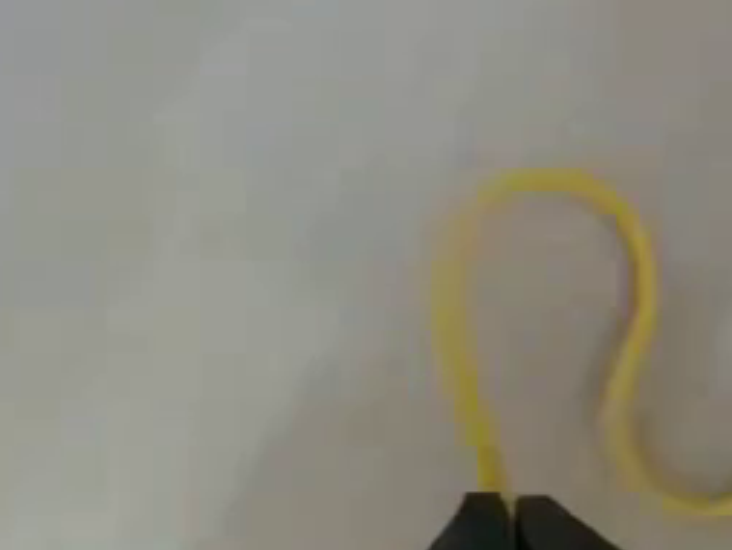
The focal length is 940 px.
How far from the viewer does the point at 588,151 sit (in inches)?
5.49

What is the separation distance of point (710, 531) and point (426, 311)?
0.05 metres

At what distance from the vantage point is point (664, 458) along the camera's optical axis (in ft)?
0.45

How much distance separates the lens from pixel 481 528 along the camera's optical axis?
91 mm

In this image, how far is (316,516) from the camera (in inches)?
5.63

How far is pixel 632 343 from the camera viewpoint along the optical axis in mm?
138

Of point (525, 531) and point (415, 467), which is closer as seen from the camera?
point (525, 531)

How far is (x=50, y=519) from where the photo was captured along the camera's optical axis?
147 mm

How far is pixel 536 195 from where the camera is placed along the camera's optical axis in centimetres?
14.0

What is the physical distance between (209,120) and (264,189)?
0.044 ft

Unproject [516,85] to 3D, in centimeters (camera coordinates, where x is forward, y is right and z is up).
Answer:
(14.1, 2.2, 2.7)

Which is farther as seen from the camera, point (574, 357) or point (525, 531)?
point (574, 357)

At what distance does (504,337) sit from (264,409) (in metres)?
0.04

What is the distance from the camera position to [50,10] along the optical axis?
0.15 meters

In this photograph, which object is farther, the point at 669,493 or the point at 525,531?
the point at 669,493

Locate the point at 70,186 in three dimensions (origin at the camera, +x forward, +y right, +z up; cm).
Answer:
(14.7, -4.5, 1.3)
